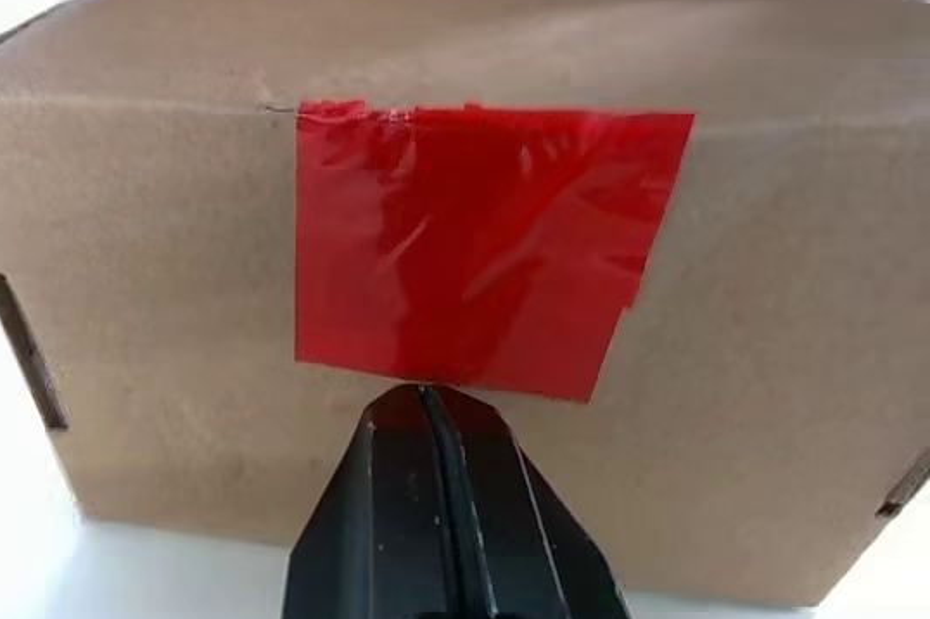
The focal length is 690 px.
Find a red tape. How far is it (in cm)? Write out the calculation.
Position in the image: (474, 241)
Edge pixels: (296, 244), (645, 258)
Apparent size = sqrt((645 - 296)**2 + (258 - 244)**2) = 349 px
Actual size ~ 3.9 cm
Depth = focal length * actual size / apparent size = 690 * 3.9 / 349 = 7.7 cm
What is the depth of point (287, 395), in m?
0.10
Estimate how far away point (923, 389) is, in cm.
8.5
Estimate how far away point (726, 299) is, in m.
0.08
